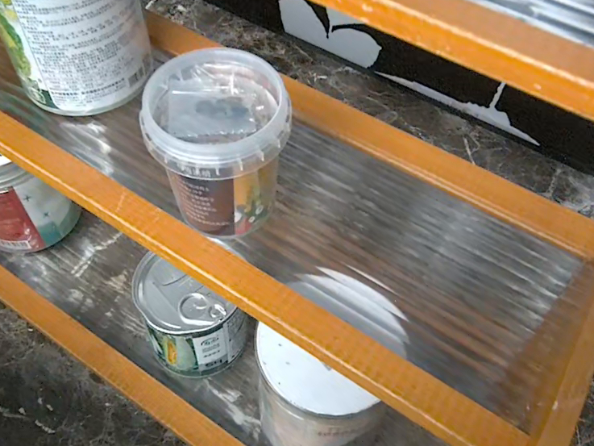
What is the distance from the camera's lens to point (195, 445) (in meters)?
0.35

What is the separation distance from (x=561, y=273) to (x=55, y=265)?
1.264ft

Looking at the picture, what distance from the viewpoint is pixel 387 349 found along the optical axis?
25.3 centimetres

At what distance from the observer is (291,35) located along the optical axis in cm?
69.0

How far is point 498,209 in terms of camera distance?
0.993 feet

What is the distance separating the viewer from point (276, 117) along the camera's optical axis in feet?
0.80

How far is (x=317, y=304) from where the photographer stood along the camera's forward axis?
0.861 feet

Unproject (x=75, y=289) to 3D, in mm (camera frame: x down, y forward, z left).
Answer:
(53, 444, 183)

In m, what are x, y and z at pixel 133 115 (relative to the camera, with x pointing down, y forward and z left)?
(-0.060, 0.339, 0.101)

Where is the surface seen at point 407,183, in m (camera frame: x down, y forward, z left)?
(-0.020, 0.316, -0.064)

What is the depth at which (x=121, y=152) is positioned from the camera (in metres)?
0.32

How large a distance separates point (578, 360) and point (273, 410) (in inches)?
6.32

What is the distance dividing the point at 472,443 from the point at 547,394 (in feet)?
0.13

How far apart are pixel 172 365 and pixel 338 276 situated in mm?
153

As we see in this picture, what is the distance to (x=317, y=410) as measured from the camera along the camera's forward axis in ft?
0.89

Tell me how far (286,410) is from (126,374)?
148 millimetres

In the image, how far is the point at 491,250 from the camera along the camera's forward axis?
0.29 meters

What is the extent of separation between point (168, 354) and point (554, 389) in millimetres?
239
